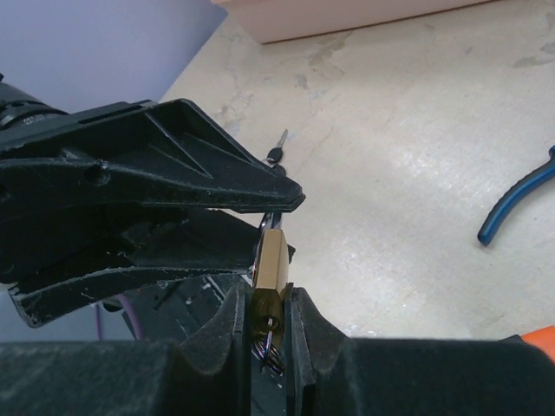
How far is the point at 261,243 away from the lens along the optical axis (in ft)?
0.460

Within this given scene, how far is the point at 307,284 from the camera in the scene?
414mm

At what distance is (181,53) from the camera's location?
29.29 inches

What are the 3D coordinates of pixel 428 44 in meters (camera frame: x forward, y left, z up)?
(0.461, -0.185, 0.200)

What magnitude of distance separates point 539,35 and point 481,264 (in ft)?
0.837

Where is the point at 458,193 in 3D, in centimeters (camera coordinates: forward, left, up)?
(37.1, -17.8, 1.4)

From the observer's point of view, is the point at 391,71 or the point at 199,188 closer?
the point at 199,188

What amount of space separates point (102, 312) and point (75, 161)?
498mm

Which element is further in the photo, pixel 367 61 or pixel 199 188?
pixel 367 61

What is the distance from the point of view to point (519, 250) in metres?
0.325

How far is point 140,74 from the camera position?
2.339ft

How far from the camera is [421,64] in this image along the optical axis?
454mm

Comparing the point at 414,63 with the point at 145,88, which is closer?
the point at 414,63

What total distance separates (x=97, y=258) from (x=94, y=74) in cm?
60.8

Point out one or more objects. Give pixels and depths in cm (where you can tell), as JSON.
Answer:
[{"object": "loose key", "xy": [279, 147], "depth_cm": 51.4}, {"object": "ring", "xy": [269, 347]}]

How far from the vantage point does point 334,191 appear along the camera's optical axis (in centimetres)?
44.5

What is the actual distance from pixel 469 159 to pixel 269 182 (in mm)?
297

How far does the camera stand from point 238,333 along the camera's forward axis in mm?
85
